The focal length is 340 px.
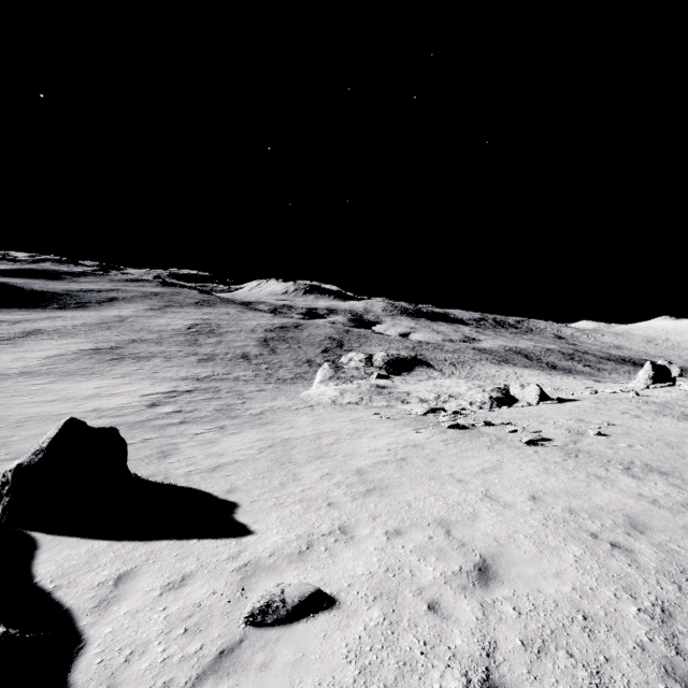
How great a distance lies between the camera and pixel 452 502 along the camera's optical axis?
878 cm

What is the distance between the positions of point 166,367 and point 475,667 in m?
51.4

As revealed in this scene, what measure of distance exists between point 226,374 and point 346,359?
17.8m

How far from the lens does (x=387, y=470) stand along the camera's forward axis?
11.6m

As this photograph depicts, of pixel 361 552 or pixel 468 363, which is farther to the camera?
pixel 468 363

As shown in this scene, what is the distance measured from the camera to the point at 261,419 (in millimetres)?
22125

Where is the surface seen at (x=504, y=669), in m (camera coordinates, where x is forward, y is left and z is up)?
(3.95, -1.85, -3.74)

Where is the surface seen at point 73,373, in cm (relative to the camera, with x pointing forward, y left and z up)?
(4006, 3149, -344)

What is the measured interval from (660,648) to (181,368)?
170ft

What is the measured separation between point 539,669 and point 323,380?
1637 inches

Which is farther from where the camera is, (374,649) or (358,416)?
(358,416)

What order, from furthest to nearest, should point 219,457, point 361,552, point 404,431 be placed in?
1. point 404,431
2. point 219,457
3. point 361,552

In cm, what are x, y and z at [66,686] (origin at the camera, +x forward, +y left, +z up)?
(392, 317, -391)

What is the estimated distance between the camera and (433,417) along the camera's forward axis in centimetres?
2389

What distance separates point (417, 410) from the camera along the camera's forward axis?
90.8 feet

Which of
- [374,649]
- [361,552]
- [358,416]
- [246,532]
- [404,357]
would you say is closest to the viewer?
[374,649]

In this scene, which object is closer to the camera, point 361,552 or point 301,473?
point 361,552

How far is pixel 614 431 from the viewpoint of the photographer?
1659 centimetres

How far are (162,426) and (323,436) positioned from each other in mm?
9539

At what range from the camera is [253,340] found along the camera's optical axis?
3054 inches

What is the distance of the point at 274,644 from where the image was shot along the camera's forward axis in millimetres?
4395

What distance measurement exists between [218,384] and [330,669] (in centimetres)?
3818

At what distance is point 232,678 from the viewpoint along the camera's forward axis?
3.93m
